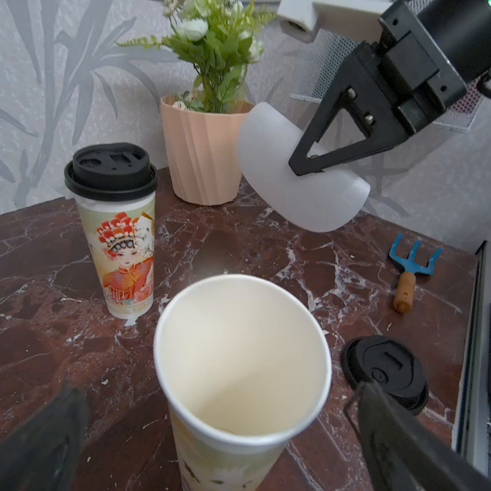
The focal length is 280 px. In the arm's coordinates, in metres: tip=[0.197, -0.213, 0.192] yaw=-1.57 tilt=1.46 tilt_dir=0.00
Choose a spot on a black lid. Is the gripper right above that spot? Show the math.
Black lid: pixel (110, 172)
Going straight down, the gripper lands at: (215, 428)
Error right in the image: about -0.099 m
Error up in the image: about 0.189 m
Image right, in the arm's axes = (cos(yaw), sin(yaw)) = (cos(-1.57), sin(-1.57)) = (0.001, -1.000)
Image up, in the arm's axes = (-sin(yaw), cos(yaw)) = (1.000, 0.001)
Move = error right * image right + error up * image up = -0.099 * (0.001, -1.000) + 0.189 * (1.000, 0.001) = (0.189, 0.099) m
Goal = tip + move = (0.197, -0.213) + (0.189, 0.099) = (0.386, -0.114) m
Length of the move = sqrt(0.189^2 + 0.099^2) = 0.213 m
Lined up (within 0.02 m)? 0.213 >= 0.02, so no
